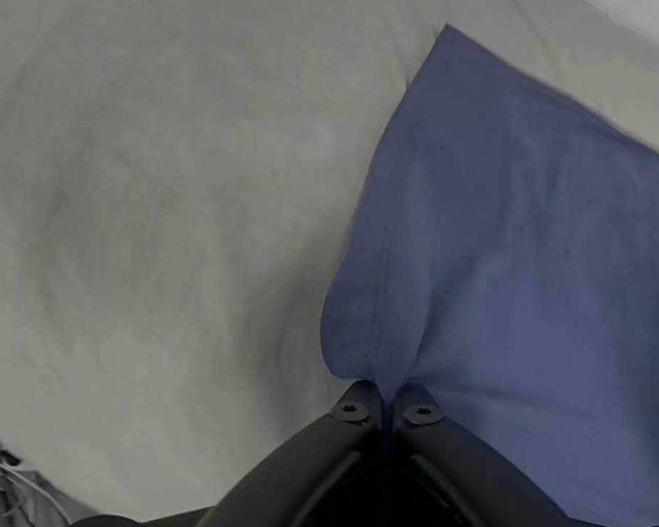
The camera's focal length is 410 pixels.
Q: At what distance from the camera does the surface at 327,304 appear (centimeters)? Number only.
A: 25
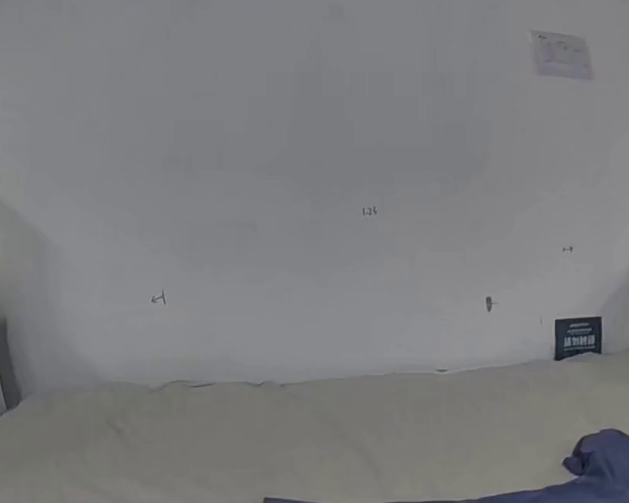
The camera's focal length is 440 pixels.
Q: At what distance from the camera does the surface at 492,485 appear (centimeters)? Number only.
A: 52
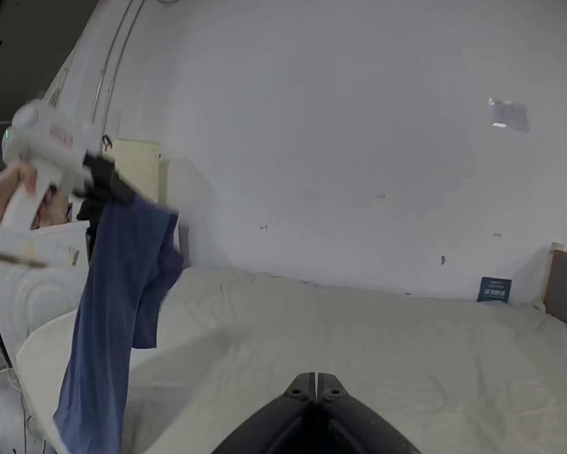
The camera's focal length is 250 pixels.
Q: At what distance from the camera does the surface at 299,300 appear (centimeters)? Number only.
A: 98
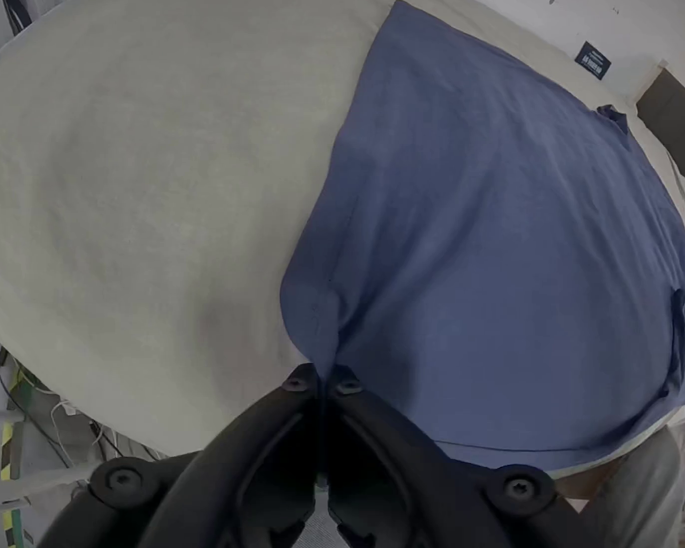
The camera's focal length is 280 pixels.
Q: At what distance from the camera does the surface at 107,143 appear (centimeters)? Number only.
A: 13
